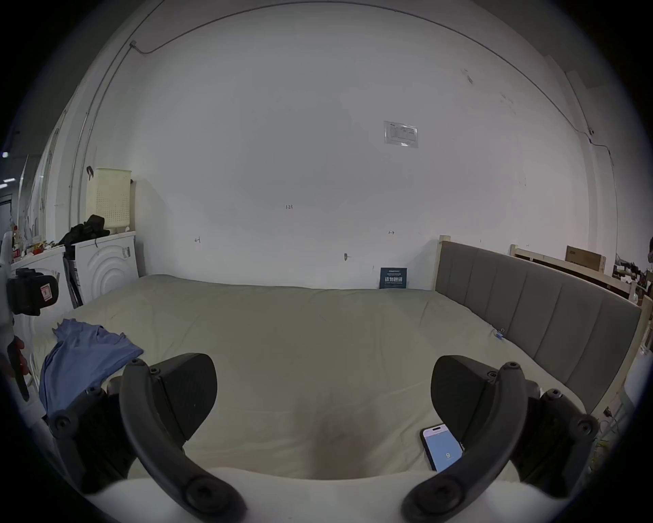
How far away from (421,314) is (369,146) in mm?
955

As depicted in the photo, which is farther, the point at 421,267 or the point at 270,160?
the point at 421,267

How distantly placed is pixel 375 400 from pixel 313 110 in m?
1.374

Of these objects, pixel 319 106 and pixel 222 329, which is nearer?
pixel 222 329

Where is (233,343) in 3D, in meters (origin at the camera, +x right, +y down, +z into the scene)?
(-0.294, 0.257, 0.532)

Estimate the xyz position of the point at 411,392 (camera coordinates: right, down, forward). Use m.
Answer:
(0.202, 0.312, 0.367)

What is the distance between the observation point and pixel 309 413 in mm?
322

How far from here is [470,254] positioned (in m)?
0.754

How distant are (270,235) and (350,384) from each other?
2.999 feet

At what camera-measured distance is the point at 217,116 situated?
2.992 ft

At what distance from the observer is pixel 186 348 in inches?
17.92

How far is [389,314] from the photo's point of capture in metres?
0.777

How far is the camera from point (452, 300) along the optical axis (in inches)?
33.65

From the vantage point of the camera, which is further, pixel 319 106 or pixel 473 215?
pixel 473 215

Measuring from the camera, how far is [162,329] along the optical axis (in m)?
0.514

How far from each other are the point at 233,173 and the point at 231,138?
0.799 feet

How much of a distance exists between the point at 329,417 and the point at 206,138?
152.9 cm

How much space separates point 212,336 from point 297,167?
947 mm

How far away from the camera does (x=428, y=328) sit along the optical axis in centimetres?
63.4

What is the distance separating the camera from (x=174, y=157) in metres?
0.961

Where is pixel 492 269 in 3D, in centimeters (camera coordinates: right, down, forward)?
(67.7, 3.2, 59.6)
